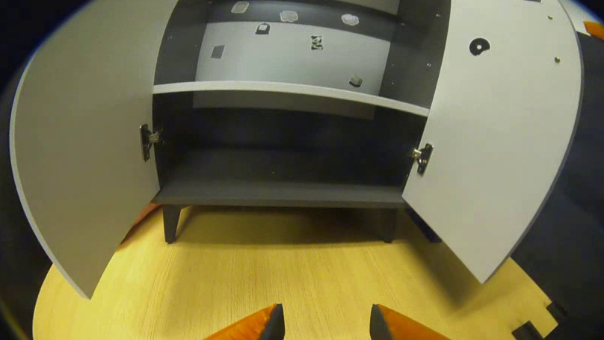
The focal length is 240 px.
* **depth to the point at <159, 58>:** 289 mm.
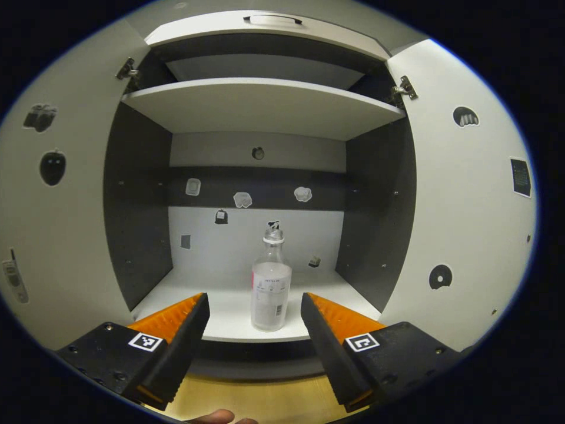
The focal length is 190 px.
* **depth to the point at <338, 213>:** 493 mm.
